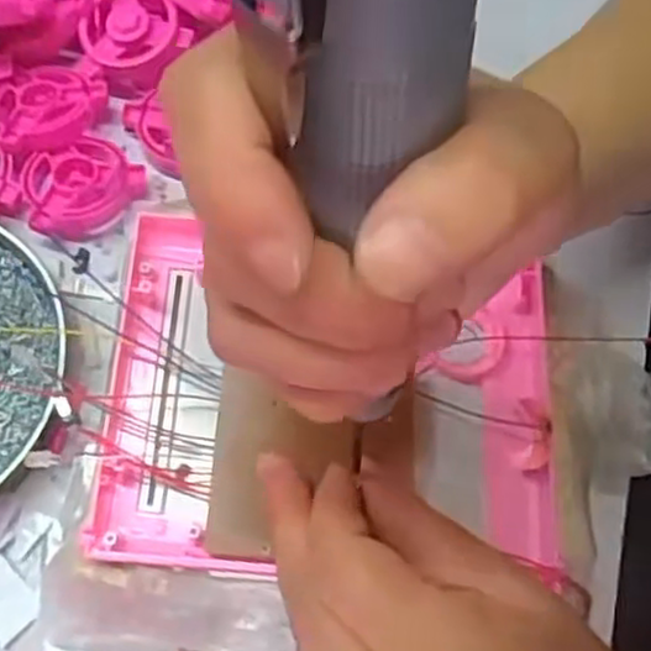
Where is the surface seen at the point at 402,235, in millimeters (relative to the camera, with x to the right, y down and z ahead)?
(13, -16, 149)

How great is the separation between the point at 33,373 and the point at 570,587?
21.6 centimetres

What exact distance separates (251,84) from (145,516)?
0.667 feet

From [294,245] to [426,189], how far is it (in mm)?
25

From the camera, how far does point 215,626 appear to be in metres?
0.302

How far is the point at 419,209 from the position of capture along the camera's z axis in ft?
0.488

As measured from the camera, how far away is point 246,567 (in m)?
0.300

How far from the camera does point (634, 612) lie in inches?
21.02

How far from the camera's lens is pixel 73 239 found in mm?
376

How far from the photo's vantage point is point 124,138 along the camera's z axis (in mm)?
400

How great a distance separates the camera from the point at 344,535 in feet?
0.822

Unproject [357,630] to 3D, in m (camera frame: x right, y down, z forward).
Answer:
(0.008, 0.080, 0.236)

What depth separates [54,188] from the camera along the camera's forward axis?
1.211 feet

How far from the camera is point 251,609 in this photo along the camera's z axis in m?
0.301

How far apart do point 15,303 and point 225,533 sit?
0.431 ft

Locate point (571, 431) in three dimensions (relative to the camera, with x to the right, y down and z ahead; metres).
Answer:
(0.092, 0.039, 0.334)

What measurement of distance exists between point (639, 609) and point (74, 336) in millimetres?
375
